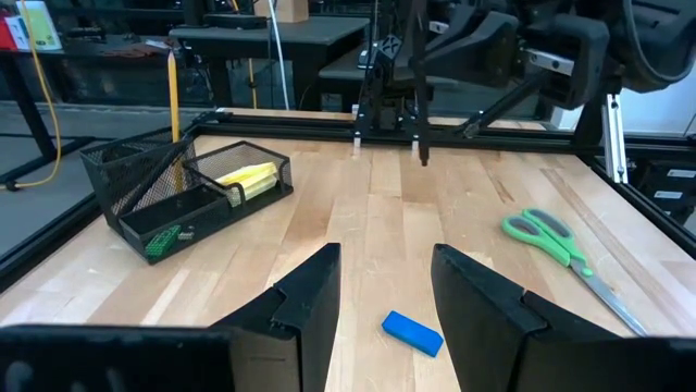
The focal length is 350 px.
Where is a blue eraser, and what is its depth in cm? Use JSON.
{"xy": [413, 333], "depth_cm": 29.4}
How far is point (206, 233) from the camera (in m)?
0.41
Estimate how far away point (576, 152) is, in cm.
63.7
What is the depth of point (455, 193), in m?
0.51
